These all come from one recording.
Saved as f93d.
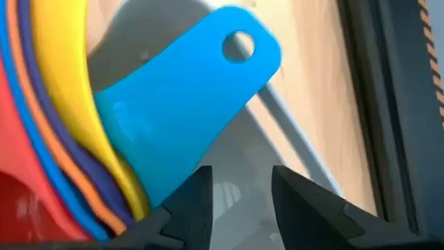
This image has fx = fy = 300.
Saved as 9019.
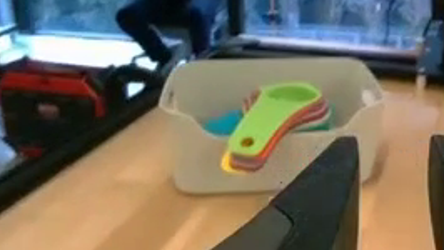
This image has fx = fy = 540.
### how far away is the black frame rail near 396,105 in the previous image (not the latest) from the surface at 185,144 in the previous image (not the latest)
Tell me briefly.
I'd say 152 mm.

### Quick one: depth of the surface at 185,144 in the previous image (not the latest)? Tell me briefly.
92 mm from the camera.

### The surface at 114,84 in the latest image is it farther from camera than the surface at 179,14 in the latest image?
no

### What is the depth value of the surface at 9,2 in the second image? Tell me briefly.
3984 mm or so.

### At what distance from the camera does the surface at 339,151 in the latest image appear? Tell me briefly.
Its depth is about 96 mm.

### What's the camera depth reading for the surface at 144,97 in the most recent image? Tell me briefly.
Depth: 681 mm.

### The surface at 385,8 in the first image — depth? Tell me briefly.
It's about 184 mm away.

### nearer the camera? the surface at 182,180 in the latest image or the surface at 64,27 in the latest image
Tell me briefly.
Going with the surface at 182,180 in the latest image.

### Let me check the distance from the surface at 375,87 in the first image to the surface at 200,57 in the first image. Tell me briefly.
Just about 137 mm.

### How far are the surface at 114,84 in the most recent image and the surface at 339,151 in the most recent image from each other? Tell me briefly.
Best guess: 2313 mm.

